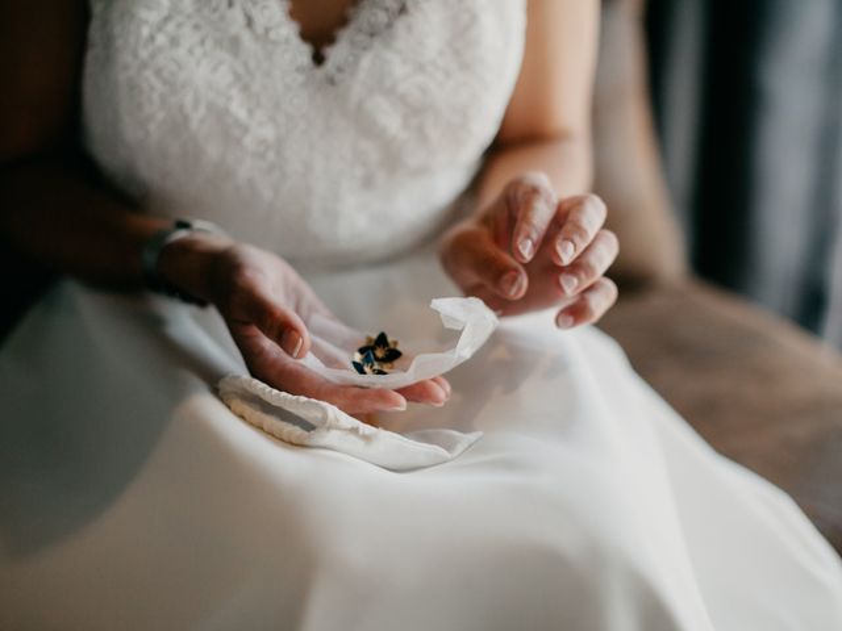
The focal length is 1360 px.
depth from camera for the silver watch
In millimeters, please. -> approximately 818 mm
